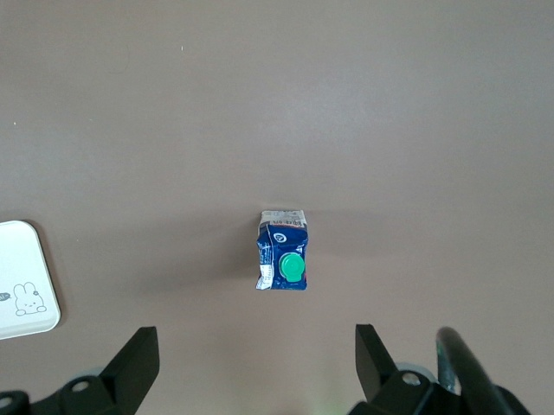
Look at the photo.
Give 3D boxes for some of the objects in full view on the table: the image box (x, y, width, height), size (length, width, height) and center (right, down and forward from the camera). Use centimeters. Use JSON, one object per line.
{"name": "blue milk carton", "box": [256, 210, 52, 80], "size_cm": [7.5, 6.7, 20.6], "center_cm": [1.0, 5.2, 51.6]}

